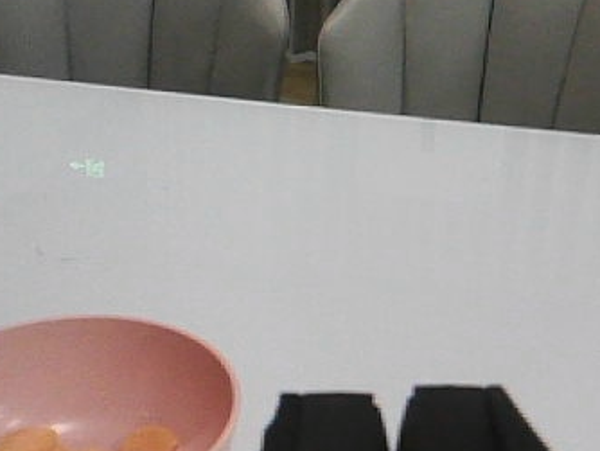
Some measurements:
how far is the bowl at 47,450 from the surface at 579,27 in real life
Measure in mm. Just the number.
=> 1036
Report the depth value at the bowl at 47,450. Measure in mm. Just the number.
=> 390
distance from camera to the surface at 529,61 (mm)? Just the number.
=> 1263
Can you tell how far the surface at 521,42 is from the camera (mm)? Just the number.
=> 1267
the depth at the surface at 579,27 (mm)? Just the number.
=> 1217
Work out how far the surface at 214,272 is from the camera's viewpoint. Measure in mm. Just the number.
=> 571
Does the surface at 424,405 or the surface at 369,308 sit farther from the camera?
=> surface at 369,308
